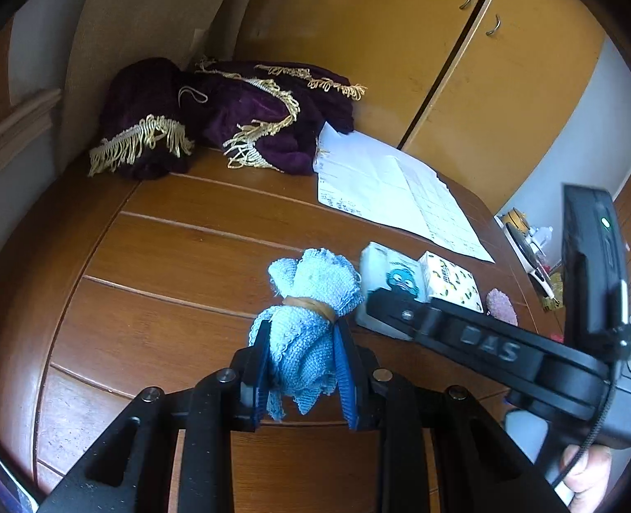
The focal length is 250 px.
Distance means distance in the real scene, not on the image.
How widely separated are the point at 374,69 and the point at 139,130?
43.2 centimetres

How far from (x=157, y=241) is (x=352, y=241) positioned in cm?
16.7

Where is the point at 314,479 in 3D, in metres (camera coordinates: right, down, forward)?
(0.001, 0.121, 0.099)

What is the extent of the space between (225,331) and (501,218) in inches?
61.15

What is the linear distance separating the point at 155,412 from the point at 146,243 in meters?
0.137

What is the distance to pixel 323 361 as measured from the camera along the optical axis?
9.8 centimetres

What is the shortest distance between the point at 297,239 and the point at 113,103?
22.0 cm

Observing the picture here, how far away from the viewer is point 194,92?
0.215 metres

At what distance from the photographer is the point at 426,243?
0.288 metres

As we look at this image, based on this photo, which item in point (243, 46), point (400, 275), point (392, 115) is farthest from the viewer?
point (392, 115)

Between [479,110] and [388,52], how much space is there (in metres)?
0.248

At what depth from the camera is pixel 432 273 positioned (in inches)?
8.40

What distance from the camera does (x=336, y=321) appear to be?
0.108m

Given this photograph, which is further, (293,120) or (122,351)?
(293,120)

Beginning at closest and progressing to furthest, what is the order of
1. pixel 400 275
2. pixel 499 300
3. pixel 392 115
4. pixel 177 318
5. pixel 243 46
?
pixel 177 318, pixel 400 275, pixel 499 300, pixel 243 46, pixel 392 115

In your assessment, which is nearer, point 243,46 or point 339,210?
point 339,210

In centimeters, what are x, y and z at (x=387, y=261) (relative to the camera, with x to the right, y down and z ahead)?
(6.0, 0.4, 20.4)

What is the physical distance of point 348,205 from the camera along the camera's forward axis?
0.272 m

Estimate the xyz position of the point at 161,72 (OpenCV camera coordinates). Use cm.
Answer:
(-14.9, -18.4, 16.7)

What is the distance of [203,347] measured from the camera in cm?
12.7

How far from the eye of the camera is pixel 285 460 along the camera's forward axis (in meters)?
0.102

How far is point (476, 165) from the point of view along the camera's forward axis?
1.757 feet
